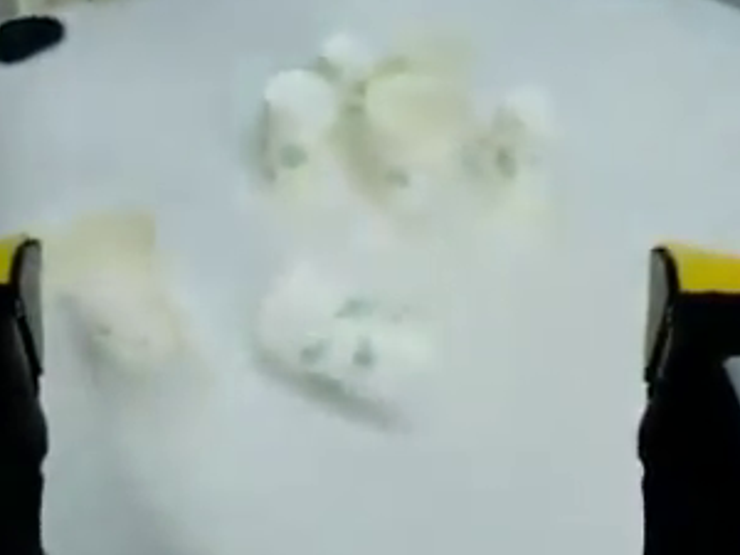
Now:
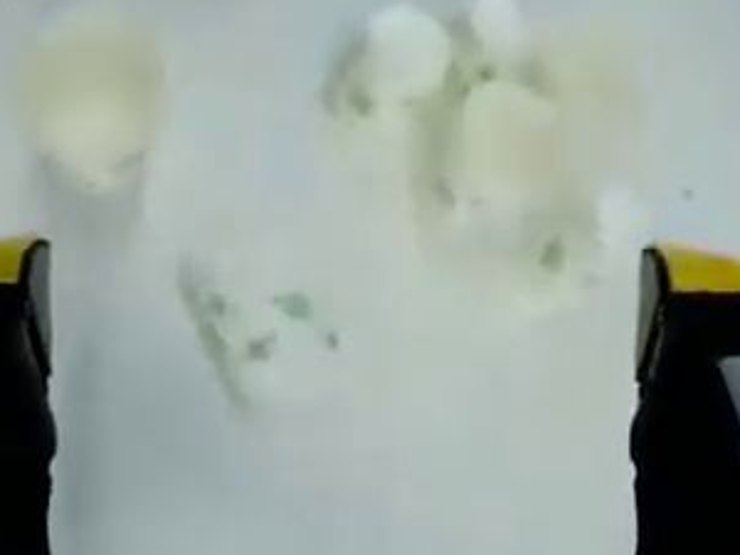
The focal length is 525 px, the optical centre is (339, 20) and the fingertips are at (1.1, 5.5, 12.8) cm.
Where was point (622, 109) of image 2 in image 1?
[473, 51]
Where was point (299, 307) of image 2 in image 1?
[358, 308]
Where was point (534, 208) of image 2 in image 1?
[462, 143]
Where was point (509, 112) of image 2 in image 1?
[400, 94]
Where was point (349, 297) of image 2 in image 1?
[387, 283]
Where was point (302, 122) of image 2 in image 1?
[257, 204]
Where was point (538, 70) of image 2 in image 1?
[400, 61]
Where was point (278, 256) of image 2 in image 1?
[317, 286]
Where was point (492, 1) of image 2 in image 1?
[334, 42]
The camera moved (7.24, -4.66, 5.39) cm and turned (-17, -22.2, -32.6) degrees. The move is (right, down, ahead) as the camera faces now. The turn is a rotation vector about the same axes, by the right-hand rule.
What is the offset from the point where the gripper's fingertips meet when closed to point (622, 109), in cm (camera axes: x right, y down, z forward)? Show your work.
Same point in image 1: (473, 51)
Lens distortion: too large to triangulate
Depth by eye ≈ 31.6 cm
Right of the camera ≈ 19.2 cm
Down from the camera ≈ 6.1 cm
From the fingertips = (right, down, depth) - fingertips = (19.2, 6.1, 31.6) - (1.1, 5.5, 12.8) = (18.1, 0.6, 18.8) cm
If I closed now, would that point be between the fingertips? no
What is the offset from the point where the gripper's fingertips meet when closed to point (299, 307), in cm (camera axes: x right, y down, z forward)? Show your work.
Same point in image 1: (358, 308)
Lens distortion: too large to triangulate
Depth by eye ≈ 25.8 cm
Right of the camera ≈ -2.2 cm
Down from the camera ≈ 15.8 cm
From the fingertips = (right, down, depth) - fingertips = (-2.2, 15.8, 25.8) - (1.1, 5.5, 12.8) = (-3.3, 10.3, 13.0) cm
If I closed now, would that point be between the fingertips? no
